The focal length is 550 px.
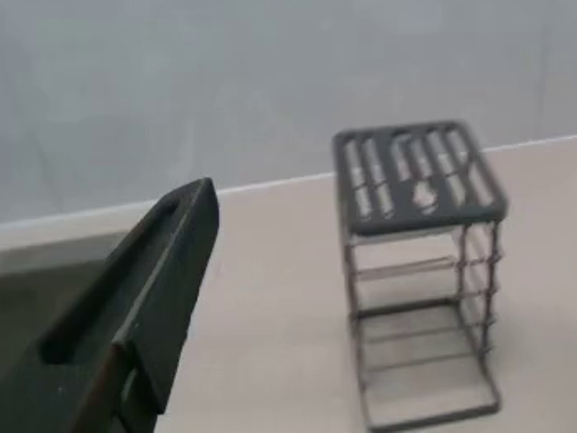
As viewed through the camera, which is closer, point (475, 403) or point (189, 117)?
point (475, 403)

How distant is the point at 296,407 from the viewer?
491 millimetres

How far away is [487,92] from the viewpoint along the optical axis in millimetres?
875

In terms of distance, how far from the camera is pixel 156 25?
783 millimetres

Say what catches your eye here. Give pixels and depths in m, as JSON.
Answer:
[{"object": "rack", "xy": [418, 296], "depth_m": 0.607}]

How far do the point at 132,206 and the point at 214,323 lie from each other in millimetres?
357

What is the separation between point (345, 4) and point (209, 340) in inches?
20.05

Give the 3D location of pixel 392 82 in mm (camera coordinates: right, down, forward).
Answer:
(167, -214, 852)

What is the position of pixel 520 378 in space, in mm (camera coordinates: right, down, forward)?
(219, 154, 483)

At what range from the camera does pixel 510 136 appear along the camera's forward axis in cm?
92.0

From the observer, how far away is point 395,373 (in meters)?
0.506

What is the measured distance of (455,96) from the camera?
0.874 metres

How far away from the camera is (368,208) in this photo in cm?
37.3

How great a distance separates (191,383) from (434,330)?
0.801 ft

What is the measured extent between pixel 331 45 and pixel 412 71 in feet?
0.445

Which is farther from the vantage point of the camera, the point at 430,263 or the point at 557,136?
the point at 557,136

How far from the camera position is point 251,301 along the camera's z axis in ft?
2.081

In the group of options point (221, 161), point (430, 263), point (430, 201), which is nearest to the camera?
point (430, 201)
